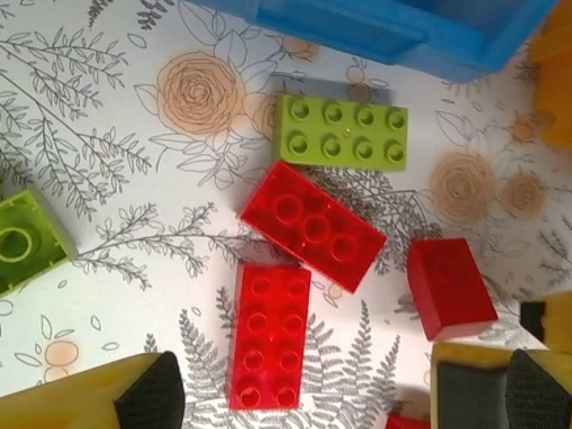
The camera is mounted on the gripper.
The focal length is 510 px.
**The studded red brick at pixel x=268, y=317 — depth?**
23.2 centimetres from the camera.

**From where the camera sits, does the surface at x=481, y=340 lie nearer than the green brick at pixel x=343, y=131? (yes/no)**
no

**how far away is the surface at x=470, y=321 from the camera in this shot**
Looks like 23.8 centimetres.

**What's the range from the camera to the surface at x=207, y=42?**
Maybe 24.2 centimetres.

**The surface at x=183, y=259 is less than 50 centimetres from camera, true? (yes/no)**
yes

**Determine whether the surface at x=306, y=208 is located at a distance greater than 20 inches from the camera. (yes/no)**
no

